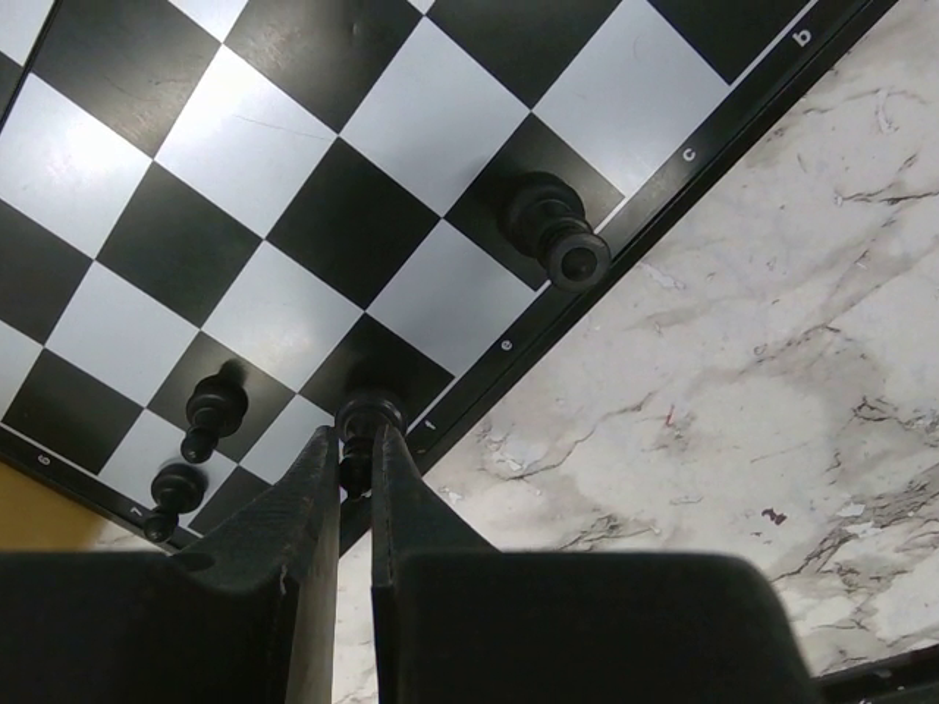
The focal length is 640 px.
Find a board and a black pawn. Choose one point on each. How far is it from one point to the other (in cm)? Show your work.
Board: pixel (110, 198), depth: about 15.5 cm
Black pawn: pixel (217, 404), depth: about 17.5 cm
Offset across the image: about 5.6 cm
Depth offset = 17.5 - 15.5 = 2.0 cm
Distance = sqrt(offset across the image^2 + depth offset^2) = sqrt(5.6^2 + 2.0^2) = 5.9 cm
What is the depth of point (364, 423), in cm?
17.3
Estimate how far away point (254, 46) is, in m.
0.139
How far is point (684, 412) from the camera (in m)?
0.200
